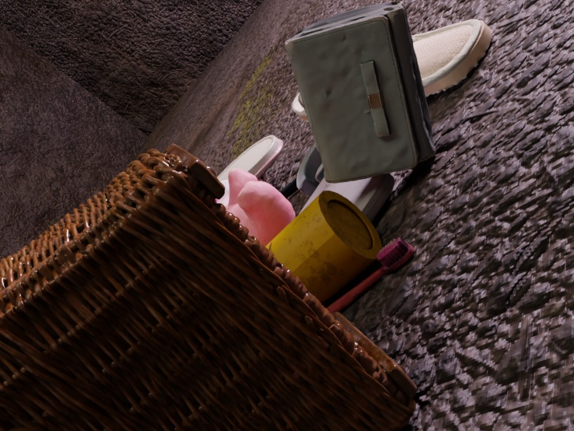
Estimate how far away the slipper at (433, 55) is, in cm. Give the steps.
Edge pixels: (292, 101), (489, 45)
True span across the view ≈ 21.3 cm
Span in pixels = sqrt((489 - 292)^2 + (101 - 45)^2) = 205 px
Focal length ≈ 710 px
Distance = focal length * true span / span in pixels = 710 * 21.3 / 205 = 73.8 cm
